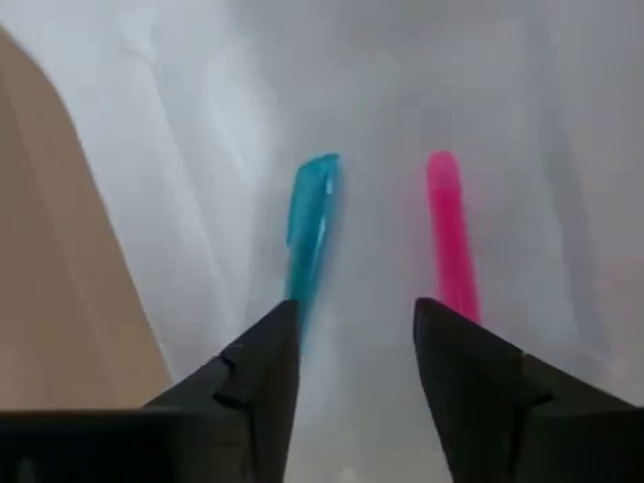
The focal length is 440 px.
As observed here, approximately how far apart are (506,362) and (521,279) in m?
0.101

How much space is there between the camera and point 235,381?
65 millimetres

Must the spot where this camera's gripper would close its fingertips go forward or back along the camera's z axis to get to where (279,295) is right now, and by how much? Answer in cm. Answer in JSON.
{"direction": "forward", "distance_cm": 5.2}

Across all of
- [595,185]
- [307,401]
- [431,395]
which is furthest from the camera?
[307,401]

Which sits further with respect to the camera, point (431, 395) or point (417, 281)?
point (417, 281)

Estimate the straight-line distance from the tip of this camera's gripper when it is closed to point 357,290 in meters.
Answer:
0.052

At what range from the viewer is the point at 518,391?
6.2cm

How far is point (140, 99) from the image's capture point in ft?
0.489

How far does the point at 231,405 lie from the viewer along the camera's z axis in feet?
0.190

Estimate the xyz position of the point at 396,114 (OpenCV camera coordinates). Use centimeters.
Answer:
(2.6, -4.4, 15.0)

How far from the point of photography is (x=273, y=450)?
7.4cm

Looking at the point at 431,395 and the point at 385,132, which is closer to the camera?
the point at 431,395

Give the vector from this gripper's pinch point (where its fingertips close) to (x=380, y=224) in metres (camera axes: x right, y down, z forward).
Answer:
(0.011, -0.025, 0.048)

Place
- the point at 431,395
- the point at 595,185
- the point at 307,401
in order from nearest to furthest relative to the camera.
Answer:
the point at 431,395 → the point at 595,185 → the point at 307,401

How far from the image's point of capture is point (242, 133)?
151mm

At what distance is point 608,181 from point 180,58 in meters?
0.147

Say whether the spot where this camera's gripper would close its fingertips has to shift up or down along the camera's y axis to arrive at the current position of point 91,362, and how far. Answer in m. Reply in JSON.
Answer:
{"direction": "down", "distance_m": 0.029}

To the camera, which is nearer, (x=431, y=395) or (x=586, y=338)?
(x=431, y=395)

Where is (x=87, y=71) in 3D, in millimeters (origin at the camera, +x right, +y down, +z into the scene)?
(-81, -58, 148)

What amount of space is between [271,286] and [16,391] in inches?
4.40

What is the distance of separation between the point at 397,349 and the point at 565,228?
0.245 feet

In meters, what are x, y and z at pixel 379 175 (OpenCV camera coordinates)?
(0.020, -0.024, 0.154)

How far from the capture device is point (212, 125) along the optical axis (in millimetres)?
150

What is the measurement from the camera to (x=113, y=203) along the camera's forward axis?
0.512 ft

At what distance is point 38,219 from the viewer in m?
0.158

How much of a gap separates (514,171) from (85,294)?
165 mm

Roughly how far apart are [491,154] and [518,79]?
2.6 cm
